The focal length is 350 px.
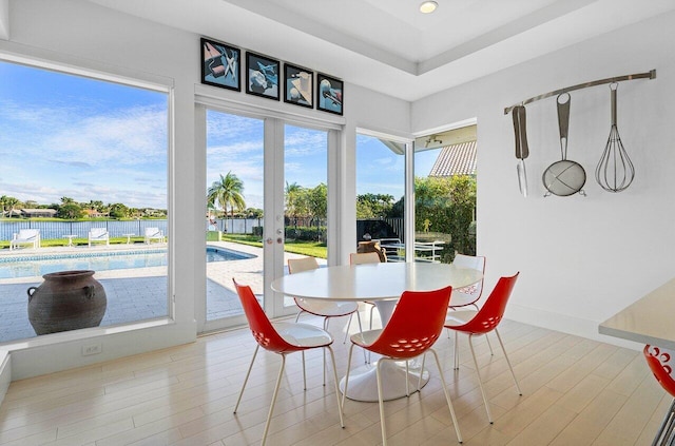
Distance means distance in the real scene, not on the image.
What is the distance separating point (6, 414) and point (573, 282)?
4.52 meters

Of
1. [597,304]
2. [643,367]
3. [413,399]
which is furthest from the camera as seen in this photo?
[597,304]

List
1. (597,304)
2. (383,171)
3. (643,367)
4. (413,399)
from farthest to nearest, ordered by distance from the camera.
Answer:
(383,171) → (597,304) → (643,367) → (413,399)

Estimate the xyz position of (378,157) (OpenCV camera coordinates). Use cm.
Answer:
(57, -92, 496)

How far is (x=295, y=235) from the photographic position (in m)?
4.11

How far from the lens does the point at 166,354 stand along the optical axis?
9.70 ft

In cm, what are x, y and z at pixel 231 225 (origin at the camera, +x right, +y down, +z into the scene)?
(-110, 2, 367)

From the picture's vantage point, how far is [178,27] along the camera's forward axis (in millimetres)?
3145

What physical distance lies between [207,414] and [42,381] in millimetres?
1377

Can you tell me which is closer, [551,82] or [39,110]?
[39,110]

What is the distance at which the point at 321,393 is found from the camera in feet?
7.64

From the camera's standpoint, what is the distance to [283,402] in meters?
2.23

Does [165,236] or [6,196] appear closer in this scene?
[6,196]

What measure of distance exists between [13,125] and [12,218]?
27.1 inches

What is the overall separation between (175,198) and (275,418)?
2073mm

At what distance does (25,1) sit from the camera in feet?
8.28

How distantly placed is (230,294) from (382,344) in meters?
2.35

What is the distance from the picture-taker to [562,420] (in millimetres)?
2010

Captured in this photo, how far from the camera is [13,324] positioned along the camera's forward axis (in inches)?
103

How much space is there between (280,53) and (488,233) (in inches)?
121

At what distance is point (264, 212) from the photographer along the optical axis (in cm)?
387

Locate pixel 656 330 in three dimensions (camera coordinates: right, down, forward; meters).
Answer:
(0.94, 0.32, 1.04)
